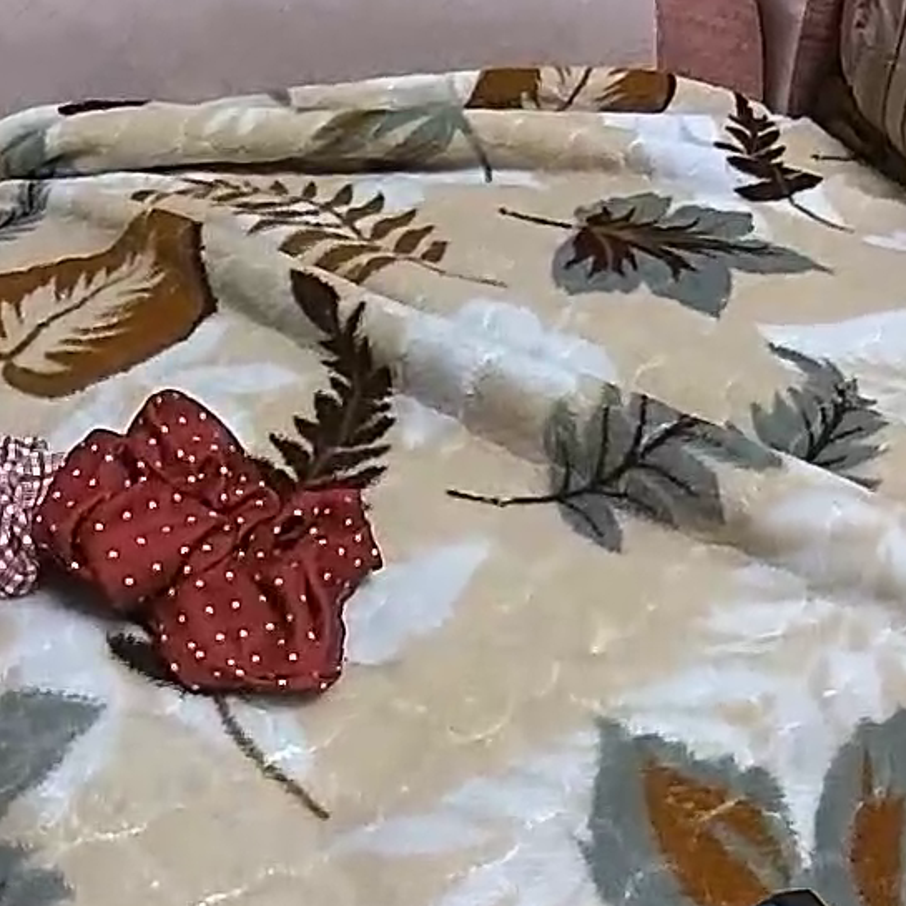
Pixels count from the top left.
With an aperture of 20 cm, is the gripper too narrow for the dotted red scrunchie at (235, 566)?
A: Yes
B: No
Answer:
B
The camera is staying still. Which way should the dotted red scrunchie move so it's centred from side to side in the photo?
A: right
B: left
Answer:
A
